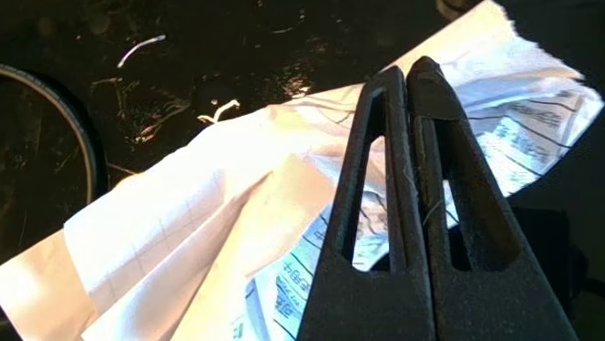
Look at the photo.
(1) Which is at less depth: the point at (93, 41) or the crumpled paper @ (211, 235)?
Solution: The crumpled paper @ (211, 235) is closest.
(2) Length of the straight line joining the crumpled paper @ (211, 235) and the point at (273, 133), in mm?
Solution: My estimate is 34 millimeters.
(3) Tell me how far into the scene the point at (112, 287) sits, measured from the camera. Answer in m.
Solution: Roughly 0.173 meters.
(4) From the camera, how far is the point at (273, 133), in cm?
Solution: Somewhere near 16.4 centimeters.
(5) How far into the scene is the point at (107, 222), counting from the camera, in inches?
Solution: 6.8 inches or so.
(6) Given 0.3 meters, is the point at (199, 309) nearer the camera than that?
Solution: yes
